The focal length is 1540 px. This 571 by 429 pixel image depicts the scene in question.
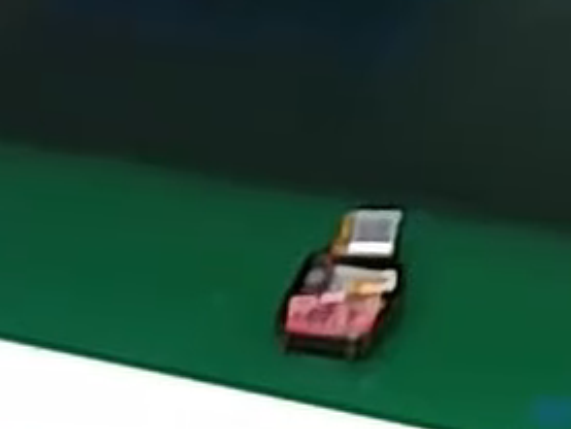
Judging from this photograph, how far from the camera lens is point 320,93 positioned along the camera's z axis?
0.880 meters

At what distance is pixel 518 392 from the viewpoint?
0.491m

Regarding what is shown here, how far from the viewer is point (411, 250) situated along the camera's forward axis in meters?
0.538

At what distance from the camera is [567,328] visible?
19.88 inches

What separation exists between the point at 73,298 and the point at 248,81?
1.058 feet

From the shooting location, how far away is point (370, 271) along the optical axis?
533mm

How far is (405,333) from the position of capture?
51.8 cm

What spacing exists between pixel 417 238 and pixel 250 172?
0.349 m

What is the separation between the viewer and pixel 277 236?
22.56 inches

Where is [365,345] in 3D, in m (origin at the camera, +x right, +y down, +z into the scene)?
(0.027, 0.043, 0.517)

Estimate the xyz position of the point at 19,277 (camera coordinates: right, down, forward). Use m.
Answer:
(-0.094, 0.022, 0.579)

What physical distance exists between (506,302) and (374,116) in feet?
1.301

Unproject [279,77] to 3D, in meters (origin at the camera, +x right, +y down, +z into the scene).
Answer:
(-0.003, -0.076, 0.867)

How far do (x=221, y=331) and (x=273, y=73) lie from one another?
1.172ft

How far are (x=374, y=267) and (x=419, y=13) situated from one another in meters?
0.385

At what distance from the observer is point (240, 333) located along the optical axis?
20.66 inches

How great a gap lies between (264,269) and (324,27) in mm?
342

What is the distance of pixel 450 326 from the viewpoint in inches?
20.26
